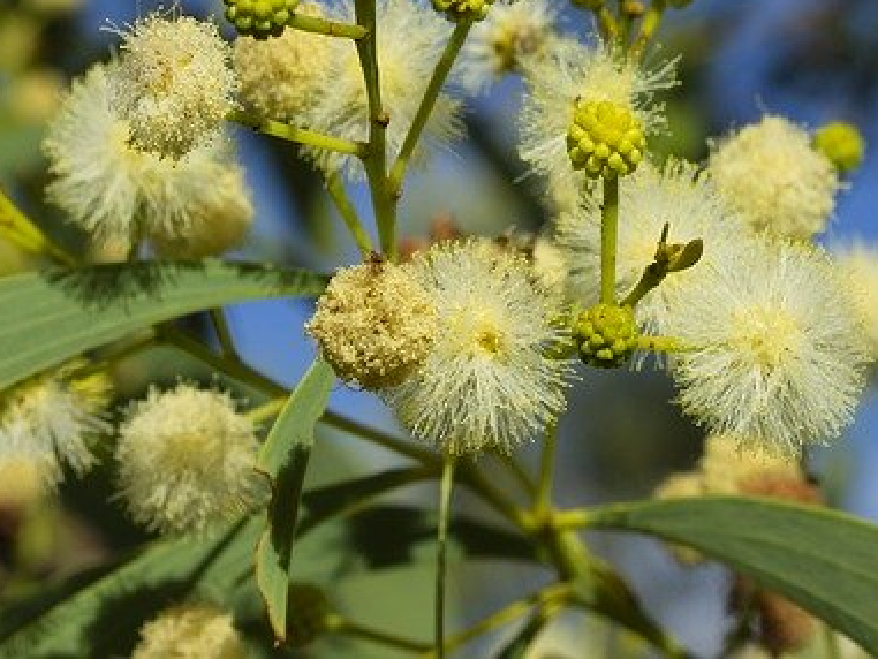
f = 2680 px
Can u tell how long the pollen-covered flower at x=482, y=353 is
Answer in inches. 0.5 in
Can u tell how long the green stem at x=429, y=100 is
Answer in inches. 0.4 in
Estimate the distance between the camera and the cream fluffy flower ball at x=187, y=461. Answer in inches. 6.6 in
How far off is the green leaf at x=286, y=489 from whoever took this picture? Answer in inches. 5.8 in
